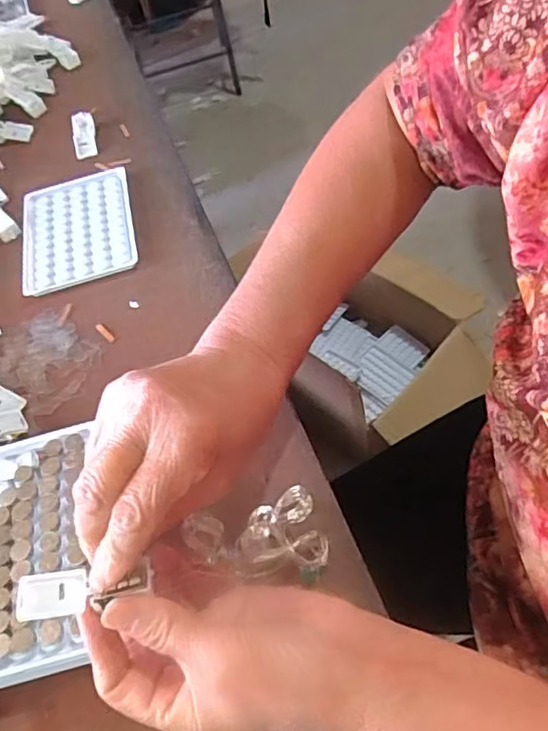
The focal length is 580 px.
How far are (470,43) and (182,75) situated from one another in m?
1.869

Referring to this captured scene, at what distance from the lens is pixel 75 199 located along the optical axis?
52.4 cm

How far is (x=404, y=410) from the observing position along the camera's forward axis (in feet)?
3.260

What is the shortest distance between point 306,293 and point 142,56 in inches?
83.24

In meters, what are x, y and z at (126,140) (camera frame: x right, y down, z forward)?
(-0.143, -0.218, 0.571)

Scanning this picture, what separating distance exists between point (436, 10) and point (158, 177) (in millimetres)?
2369

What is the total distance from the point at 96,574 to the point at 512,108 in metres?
0.276

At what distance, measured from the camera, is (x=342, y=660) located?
9.31 inches

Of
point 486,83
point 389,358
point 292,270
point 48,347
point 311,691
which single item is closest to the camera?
point 311,691

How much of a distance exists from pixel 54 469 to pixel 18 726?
131mm

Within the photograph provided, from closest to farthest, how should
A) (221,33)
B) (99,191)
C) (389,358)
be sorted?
(99,191), (389,358), (221,33)

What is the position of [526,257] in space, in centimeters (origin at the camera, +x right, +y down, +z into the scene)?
(13.6, -5.8, 31.4)

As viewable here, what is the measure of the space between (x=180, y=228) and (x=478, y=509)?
1.050 feet

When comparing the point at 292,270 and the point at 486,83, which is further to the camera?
the point at 292,270

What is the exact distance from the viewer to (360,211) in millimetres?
349

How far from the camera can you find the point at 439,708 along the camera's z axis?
0.232 m

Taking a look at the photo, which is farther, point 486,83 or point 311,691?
point 486,83

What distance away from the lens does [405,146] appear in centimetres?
36.0

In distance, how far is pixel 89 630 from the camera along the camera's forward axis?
0.246 meters

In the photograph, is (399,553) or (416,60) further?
(399,553)

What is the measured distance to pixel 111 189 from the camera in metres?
0.522

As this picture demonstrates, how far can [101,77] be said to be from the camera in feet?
2.104

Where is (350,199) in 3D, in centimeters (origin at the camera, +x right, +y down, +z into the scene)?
(4.5, -9.8, 34.6)
